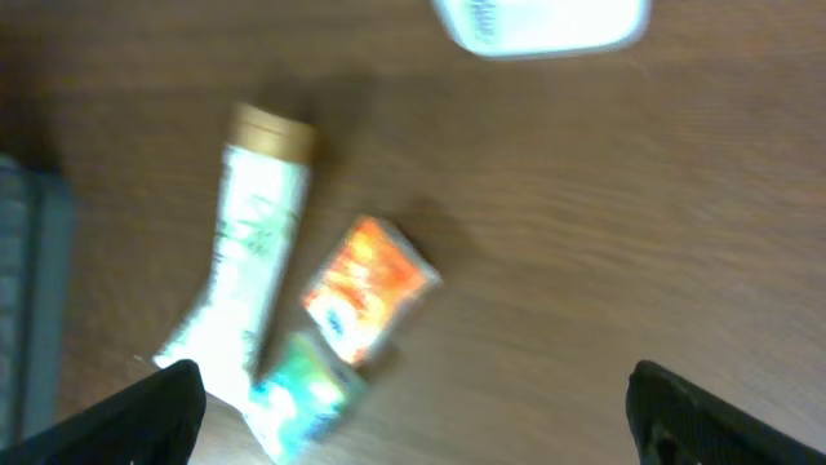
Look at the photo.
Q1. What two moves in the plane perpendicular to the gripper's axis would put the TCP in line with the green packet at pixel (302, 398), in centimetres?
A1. Move 6.4 centimetres left and 12.3 centimetres down.

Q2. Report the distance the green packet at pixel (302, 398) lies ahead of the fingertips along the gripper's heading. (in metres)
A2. About 0.113 metres, forward only.

